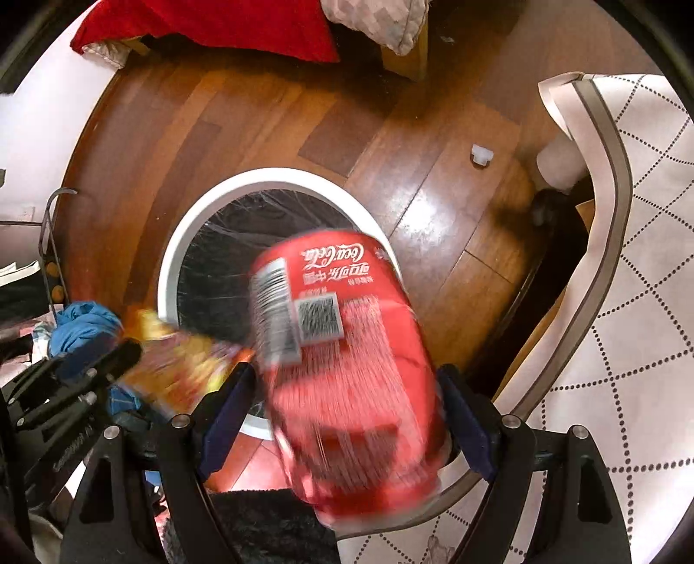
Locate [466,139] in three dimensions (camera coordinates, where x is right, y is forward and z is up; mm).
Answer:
(226, 402, 291)

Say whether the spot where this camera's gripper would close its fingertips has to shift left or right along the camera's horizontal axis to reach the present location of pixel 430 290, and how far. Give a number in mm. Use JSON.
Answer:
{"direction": "right", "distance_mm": 144}

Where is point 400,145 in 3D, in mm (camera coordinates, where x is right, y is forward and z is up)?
(102, 431, 273)

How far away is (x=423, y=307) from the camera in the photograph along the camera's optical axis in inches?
17.58

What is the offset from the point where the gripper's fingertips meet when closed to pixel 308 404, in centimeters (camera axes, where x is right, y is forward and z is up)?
(-1.4, -4.2, -0.2)

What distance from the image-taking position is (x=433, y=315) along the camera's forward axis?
44.3cm

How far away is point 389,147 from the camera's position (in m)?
0.435

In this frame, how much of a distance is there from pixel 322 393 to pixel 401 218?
406 millimetres

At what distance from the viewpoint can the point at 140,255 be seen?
59.2cm

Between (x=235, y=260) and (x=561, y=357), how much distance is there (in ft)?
1.173

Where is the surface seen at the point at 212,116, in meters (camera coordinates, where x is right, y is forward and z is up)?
(-0.341, 0.514, 0.458)

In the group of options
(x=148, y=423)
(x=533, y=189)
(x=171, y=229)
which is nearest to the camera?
(x=533, y=189)

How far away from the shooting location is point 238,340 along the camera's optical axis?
330 mm

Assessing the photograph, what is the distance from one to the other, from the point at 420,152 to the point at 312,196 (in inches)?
12.59

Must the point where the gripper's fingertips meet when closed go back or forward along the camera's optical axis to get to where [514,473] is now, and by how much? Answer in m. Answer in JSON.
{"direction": "back", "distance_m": 0.082}

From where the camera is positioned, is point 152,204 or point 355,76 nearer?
point 355,76

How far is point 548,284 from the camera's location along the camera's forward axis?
325 mm

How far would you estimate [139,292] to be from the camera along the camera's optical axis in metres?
0.601

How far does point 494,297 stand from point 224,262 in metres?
0.425

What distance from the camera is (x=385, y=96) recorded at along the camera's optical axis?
1.396ft

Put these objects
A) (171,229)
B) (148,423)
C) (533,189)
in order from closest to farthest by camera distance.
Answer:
(533,189) → (148,423) → (171,229)

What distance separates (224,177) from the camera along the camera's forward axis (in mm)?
514

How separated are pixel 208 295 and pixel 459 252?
1.285 ft

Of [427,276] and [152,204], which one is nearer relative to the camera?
[427,276]

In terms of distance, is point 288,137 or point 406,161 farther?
point 288,137

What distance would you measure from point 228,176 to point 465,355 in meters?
0.605

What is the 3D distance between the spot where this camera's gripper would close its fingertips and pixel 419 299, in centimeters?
34.3
